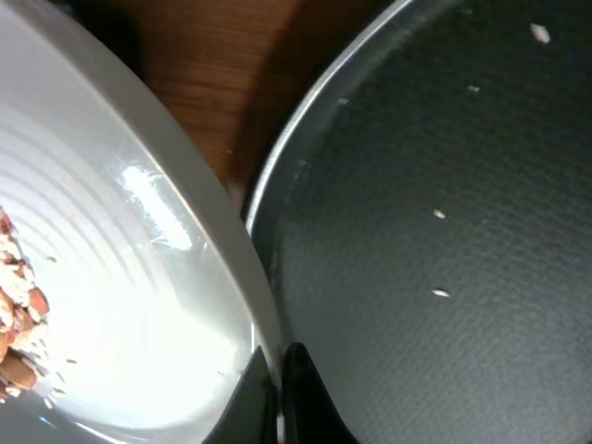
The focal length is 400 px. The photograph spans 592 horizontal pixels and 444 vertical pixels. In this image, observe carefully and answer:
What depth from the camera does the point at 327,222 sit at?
0.654 feet

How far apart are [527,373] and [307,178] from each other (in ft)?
0.502

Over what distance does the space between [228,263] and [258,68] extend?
12.1 centimetres

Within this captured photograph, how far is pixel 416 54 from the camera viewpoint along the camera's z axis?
0.156 metres

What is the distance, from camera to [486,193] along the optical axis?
0.174m

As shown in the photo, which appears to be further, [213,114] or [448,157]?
[213,114]

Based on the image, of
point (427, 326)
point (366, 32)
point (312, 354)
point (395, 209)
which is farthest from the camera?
point (312, 354)

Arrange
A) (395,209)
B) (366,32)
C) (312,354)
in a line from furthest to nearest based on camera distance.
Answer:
(312,354) → (395,209) → (366,32)

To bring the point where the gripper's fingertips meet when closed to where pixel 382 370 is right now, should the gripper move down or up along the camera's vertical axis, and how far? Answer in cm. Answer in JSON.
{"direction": "down", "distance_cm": 5.2}

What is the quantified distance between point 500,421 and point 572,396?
0.041 metres

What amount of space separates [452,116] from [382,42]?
4.1 centimetres

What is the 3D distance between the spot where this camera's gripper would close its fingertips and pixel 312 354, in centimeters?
15.4

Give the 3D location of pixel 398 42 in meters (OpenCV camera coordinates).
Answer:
(0.040, -0.069, 0.155)

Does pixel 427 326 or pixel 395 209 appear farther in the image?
pixel 427 326

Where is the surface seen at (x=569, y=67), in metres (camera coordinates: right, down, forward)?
(0.099, -0.056, 0.147)

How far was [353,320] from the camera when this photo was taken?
22.2cm

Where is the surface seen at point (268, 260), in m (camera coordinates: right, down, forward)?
(-0.015, 0.021, 0.216)

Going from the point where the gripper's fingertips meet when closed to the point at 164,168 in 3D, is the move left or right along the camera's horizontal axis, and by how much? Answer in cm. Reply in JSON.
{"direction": "left", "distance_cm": 2.3}

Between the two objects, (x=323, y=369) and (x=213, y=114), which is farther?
(x=323, y=369)

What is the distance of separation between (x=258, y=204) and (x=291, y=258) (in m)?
0.038

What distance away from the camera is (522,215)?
0.175m

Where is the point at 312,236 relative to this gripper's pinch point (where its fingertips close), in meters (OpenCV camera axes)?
(0.012, -0.027, 0.110)

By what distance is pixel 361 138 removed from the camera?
176mm

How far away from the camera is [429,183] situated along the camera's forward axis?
17.8 cm

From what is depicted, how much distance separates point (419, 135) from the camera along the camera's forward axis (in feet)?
0.557

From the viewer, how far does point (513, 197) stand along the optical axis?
17.2 cm

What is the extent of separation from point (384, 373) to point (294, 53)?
180 mm
